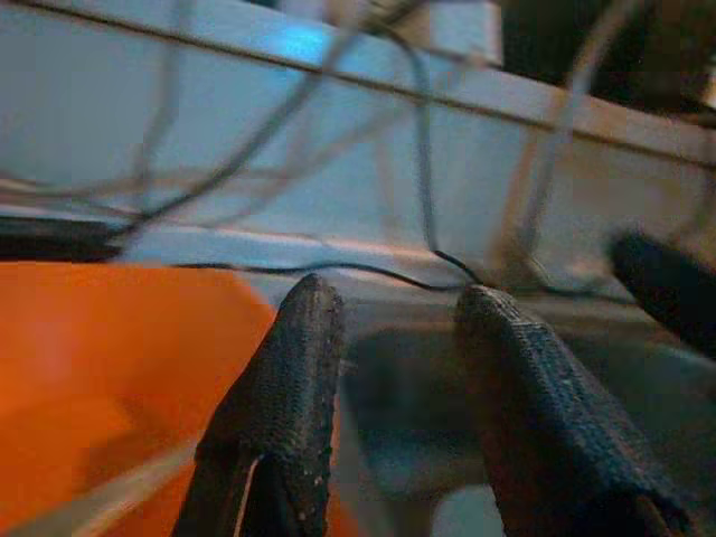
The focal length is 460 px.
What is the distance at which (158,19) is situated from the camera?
1.149 feet

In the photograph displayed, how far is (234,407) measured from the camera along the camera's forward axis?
6.5 cm

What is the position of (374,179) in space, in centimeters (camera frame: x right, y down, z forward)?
(1.3, -9.7, 47.7)

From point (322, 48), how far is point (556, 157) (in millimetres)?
256

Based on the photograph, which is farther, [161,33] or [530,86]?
[530,86]

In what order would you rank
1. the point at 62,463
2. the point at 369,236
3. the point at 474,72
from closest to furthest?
the point at 62,463, the point at 474,72, the point at 369,236

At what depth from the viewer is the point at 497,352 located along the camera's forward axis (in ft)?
0.26

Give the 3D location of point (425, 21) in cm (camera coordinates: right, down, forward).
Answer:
(5.7, -22.2, 39.7)

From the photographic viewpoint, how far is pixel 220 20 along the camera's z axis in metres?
0.36

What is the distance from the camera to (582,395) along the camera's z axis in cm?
6.3

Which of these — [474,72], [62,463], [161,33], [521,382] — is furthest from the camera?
[474,72]

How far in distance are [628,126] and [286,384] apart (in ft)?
1.86

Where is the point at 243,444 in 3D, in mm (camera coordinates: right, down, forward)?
(-15, 23, 59)

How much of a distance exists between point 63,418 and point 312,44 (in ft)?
1.10

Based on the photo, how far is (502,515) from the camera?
0.07 m

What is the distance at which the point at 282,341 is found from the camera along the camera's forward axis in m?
0.07

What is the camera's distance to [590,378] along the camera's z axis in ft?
0.22

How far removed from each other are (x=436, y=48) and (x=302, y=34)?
120 mm

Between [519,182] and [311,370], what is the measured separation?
498 millimetres

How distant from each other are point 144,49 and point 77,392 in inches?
11.14

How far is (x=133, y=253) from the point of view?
41.2 centimetres

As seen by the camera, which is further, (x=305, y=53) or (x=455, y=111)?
(x=455, y=111)

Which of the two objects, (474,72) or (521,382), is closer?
(521,382)
